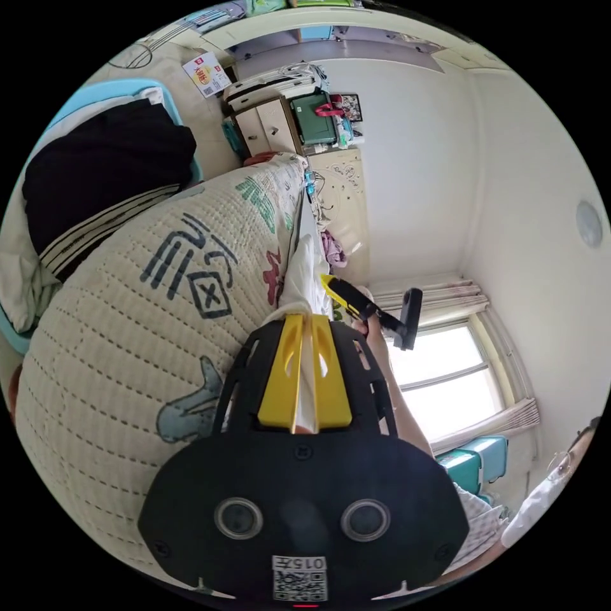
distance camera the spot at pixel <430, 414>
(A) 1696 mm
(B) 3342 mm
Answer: A
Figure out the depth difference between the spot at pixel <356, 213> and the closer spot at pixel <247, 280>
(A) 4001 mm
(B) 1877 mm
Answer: B
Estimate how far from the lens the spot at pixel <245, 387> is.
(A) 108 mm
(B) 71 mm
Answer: B
